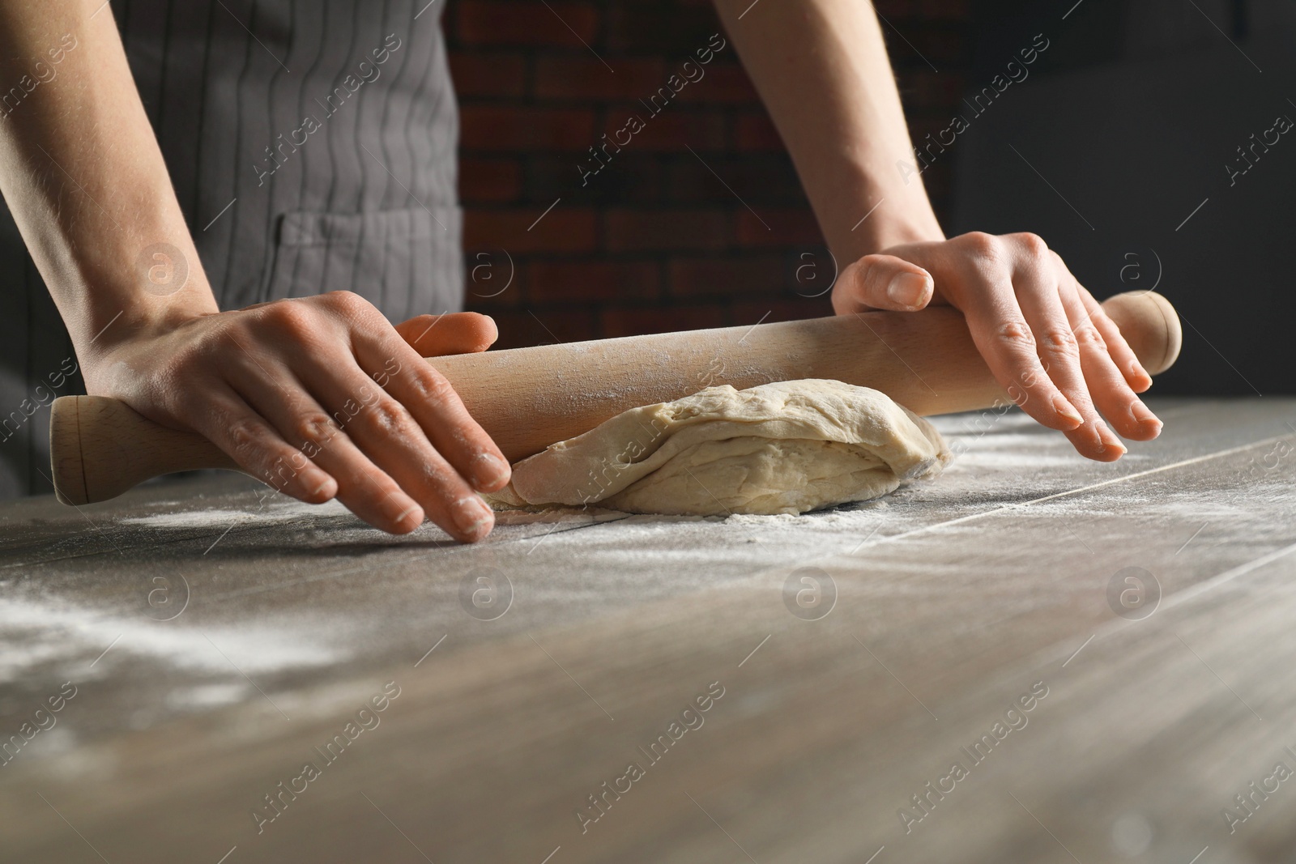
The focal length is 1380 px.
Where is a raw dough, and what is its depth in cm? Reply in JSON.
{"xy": [736, 453], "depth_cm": 49.7}
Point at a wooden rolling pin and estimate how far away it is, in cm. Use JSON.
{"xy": [625, 377], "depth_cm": 51.7}
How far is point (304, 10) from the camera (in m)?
0.656
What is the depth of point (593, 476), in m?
0.498
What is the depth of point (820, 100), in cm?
66.1
